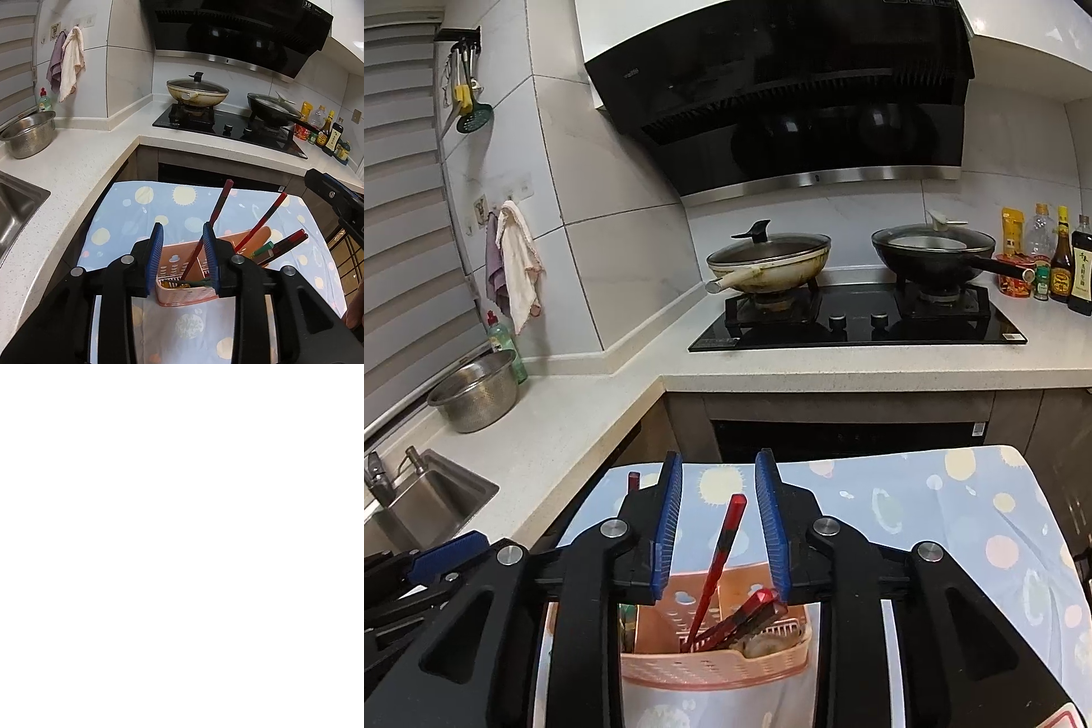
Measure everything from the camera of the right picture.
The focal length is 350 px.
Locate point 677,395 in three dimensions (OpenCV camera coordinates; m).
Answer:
(-0.107, 0.066, 0.730)

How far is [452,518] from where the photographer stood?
569 mm

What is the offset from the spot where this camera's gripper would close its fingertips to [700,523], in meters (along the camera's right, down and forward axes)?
(-0.032, 0.164, 0.287)

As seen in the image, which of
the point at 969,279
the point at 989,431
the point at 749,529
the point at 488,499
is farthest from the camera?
the point at 969,279

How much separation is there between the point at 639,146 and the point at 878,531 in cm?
108.2

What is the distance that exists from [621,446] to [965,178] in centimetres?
117.8

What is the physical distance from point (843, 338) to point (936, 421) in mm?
251

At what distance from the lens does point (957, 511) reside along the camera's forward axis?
335 millimetres

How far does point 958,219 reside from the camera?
0.830 metres

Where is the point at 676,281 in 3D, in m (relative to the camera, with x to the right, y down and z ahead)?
(-0.161, -0.258, 1.063)

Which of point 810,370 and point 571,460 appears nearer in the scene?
point 571,460

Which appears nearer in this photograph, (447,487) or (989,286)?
(447,487)

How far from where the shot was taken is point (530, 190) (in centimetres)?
61.3

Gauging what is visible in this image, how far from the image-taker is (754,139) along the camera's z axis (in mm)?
820

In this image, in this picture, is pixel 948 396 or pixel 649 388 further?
pixel 649 388

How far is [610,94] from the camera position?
0.644 metres

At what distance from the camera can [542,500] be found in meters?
0.417

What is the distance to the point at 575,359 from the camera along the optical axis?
788 millimetres

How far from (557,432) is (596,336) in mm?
251

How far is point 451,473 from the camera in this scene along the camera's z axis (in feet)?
1.697

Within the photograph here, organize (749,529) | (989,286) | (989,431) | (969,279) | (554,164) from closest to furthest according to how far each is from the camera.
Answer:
(749,529), (989,431), (554,164), (969,279), (989,286)

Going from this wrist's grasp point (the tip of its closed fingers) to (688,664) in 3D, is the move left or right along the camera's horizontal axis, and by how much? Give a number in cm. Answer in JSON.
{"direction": "left", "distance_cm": 2.3}

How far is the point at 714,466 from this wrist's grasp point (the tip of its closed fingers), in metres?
0.373

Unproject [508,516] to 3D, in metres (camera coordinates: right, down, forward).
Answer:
(-0.313, 0.217, 0.389)

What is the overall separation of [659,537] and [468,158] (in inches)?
41.89

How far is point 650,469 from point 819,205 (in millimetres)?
906

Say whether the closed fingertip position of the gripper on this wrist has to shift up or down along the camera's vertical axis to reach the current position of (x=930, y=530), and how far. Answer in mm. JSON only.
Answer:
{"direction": "down", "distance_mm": 154}
